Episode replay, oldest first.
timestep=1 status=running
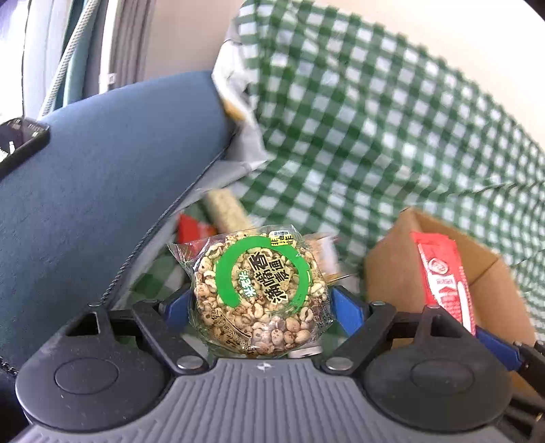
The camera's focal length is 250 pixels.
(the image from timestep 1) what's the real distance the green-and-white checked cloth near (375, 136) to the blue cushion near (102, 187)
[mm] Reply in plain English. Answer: They're about 522mm apart.
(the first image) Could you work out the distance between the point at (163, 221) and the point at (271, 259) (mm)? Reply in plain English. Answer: They're about 237mm apart.
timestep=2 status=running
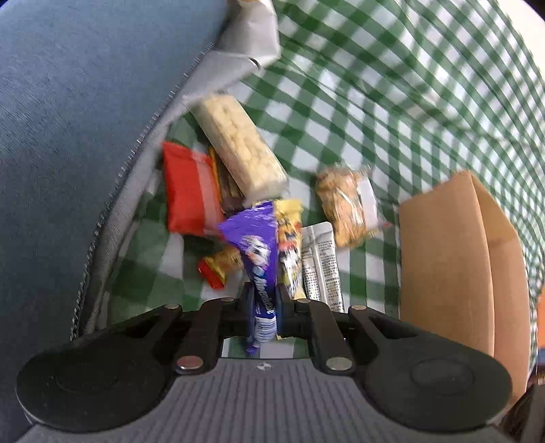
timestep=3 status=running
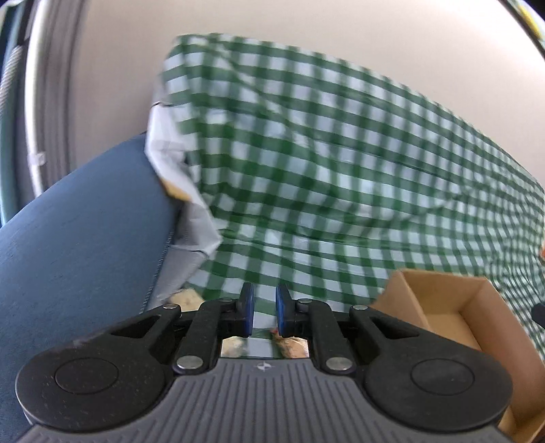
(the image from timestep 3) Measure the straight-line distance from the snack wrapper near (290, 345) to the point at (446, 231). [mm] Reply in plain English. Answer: 584mm or so.
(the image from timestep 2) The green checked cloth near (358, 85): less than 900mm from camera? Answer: Yep.
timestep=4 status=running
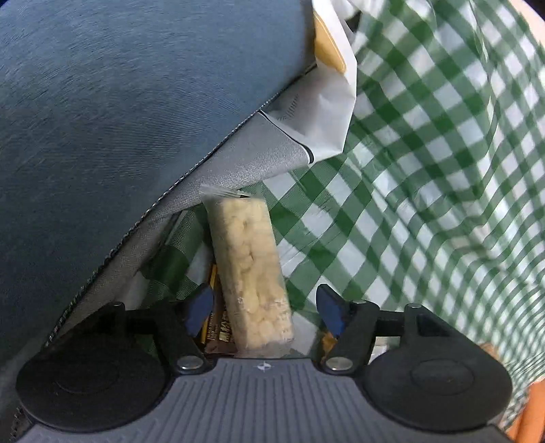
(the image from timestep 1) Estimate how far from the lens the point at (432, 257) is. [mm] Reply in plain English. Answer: 266mm.
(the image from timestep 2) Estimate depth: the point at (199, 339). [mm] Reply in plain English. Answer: It's 71mm away.
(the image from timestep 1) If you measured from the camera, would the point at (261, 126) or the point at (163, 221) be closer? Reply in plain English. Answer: The point at (163, 221) is nearer the lens.
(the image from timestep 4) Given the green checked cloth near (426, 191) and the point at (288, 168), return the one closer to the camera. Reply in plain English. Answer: The point at (288, 168), by the look of it.
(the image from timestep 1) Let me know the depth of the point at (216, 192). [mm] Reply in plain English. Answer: Depth: 371mm.
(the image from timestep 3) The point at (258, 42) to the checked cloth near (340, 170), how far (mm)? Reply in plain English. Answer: The distance is about 347mm.
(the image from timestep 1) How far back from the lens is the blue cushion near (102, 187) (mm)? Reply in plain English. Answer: It's roughly 182mm from the lens.
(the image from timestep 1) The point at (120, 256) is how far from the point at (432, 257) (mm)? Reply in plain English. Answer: About 357mm, straight-line.
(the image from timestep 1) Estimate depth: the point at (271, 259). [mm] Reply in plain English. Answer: Estimated at 135mm.
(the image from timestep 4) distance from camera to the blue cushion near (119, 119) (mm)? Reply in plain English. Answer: Depth: 72mm.
